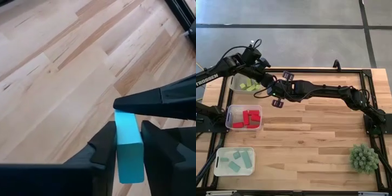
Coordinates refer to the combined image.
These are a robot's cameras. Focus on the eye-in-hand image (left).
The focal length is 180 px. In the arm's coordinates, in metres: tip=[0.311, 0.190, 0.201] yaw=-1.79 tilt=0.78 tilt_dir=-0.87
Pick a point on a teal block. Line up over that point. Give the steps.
Teal block: pixel (128, 142)
Spot straight below the gripper: (130, 130)
Offset right in the image: about -0.011 m
Offset up in the image: about -0.007 m
Image right, in the arm's axes = (cos(yaw), sin(yaw)) = (cos(-1.79), sin(-1.79)) = (-0.217, -0.976)
Image up, in the arm's axes = (-sin(yaw), cos(yaw)) = (0.976, -0.217)
Move = offset right * image right + offset up * image up = -0.011 * (-0.217, -0.976) + (-0.007) * (0.976, -0.217) = (-0.004, 0.012) m
Target = tip + move = (0.311, 0.190) + (-0.004, 0.012) = (0.307, 0.202) m
Distance to move = sqrt((-0.004)^2 + 0.012^2) = 0.013 m
Lined up already (within 0.02 m)? 0.013 < 0.02, so yes
